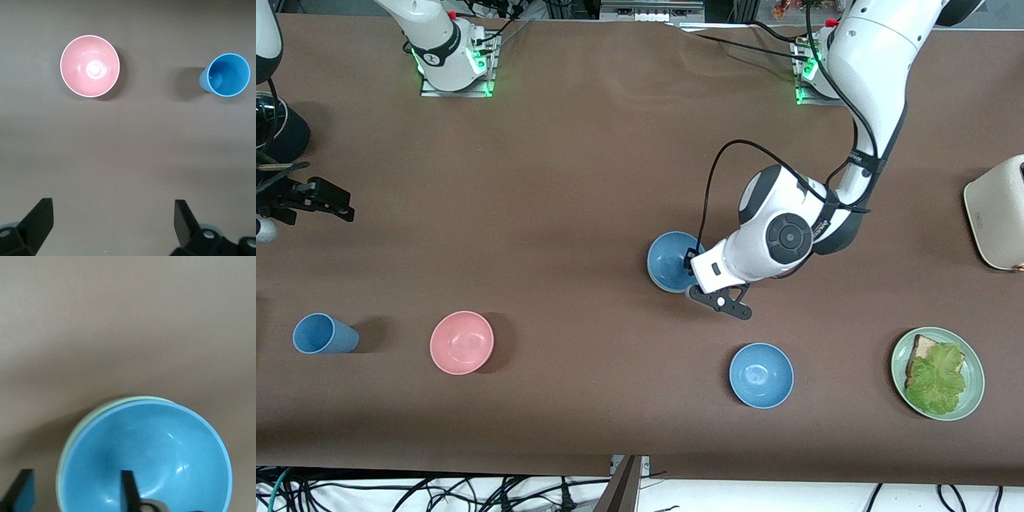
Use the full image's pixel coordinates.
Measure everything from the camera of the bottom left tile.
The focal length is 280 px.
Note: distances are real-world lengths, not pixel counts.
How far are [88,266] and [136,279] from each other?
0.05 m

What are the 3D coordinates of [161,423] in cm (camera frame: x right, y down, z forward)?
(2.9, 3.5, 25.1)

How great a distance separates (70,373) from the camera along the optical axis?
0.25m

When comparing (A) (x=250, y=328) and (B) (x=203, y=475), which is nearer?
(B) (x=203, y=475)

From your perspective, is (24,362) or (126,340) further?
(126,340)

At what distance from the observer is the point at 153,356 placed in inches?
10.88

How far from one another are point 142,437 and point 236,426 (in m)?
0.13

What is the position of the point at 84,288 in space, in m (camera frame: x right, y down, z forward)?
(-0.039, -0.085, 0.242)

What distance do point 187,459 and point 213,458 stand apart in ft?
0.07

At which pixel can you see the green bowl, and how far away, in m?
(109, 404), 0.234 m

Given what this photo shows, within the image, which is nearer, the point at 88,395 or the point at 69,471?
the point at 69,471

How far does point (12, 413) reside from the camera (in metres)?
0.23

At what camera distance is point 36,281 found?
0.740 ft

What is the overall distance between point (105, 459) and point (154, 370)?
98 mm

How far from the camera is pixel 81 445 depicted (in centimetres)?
23.0

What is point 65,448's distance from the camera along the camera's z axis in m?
0.23

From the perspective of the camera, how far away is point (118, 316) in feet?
0.84

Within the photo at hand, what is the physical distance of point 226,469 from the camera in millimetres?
239
